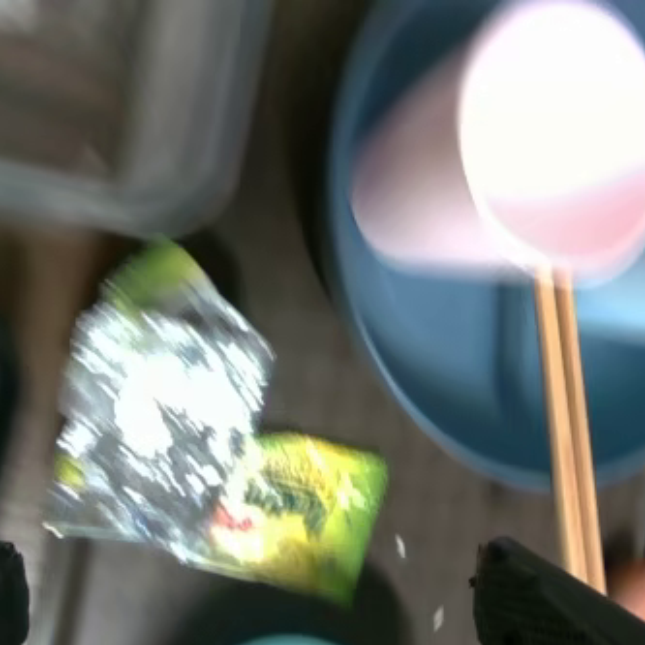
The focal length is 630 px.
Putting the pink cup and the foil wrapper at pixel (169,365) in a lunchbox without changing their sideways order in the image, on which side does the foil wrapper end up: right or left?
Left
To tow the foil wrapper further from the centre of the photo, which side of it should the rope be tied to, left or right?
Left
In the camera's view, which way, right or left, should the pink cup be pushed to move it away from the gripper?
Right
